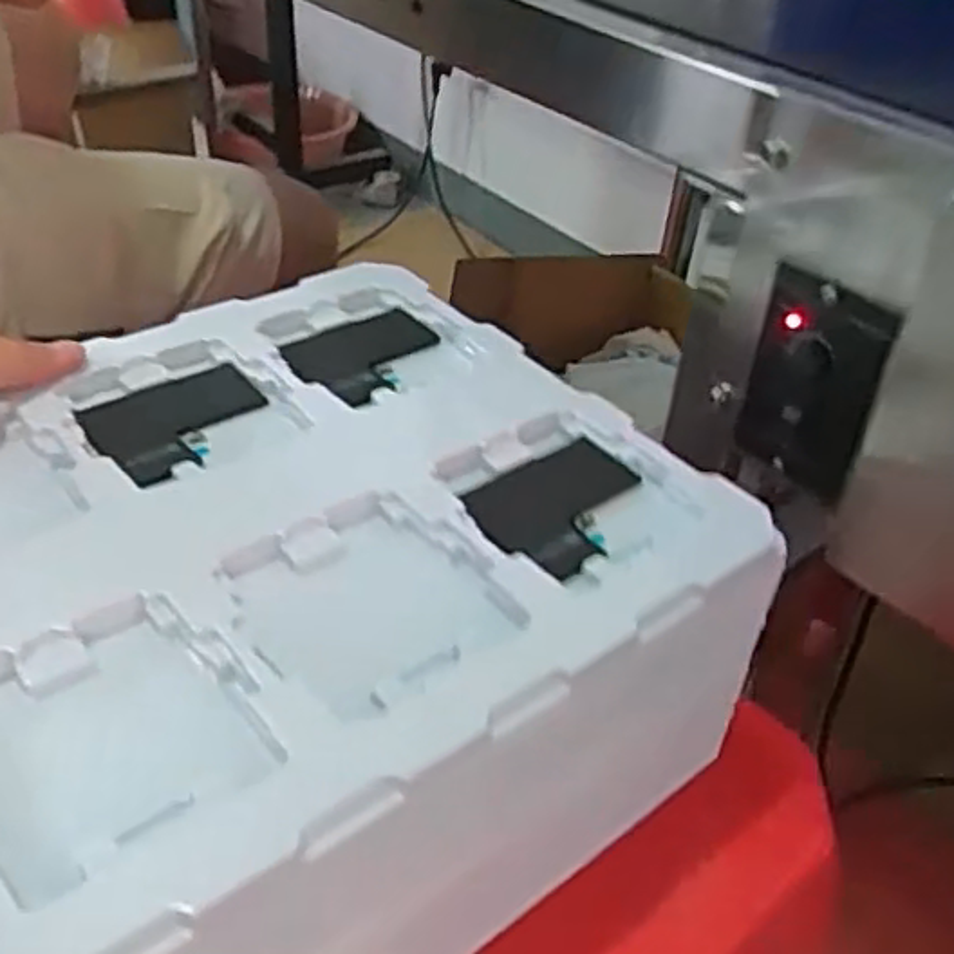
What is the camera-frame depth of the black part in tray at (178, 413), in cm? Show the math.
Edges: (97, 453), (264, 395)
Actual size across the line of sight ~ 7.7 cm
Apparent size = sqrt((264 - 97)**2 + (453 - 395)**2) = 177 px
Focal length ~ 1020 px
Distance from the camera = focal length * actual size / apparent size = 1020 * 7.7 / 177 = 44.4 cm
